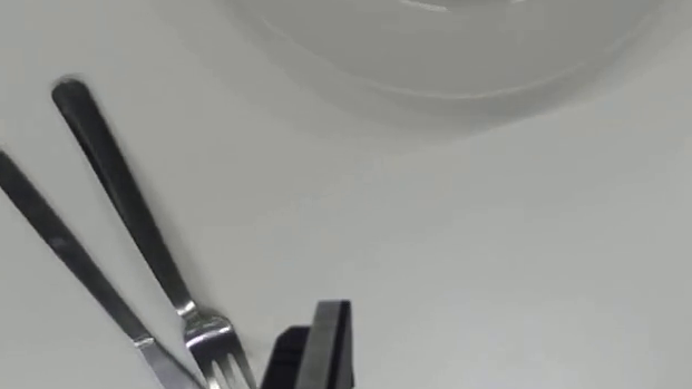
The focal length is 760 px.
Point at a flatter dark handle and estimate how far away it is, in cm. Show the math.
Location: (72, 97)
Opposite edges: (62, 80), (191, 304)
Apparent span = sqrt((191 - 62)^2 + (304 - 80)^2) = 258 px
Real span ≈ 12.0 cm
Depth = focal length * real span / apparent span = 760 * 12.0 / 258 = 35.3 cm
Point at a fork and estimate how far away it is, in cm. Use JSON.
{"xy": [211, 337], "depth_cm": 39.0}
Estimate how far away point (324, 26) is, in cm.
32.9
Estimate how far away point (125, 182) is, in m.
0.35
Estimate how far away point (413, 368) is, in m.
0.42
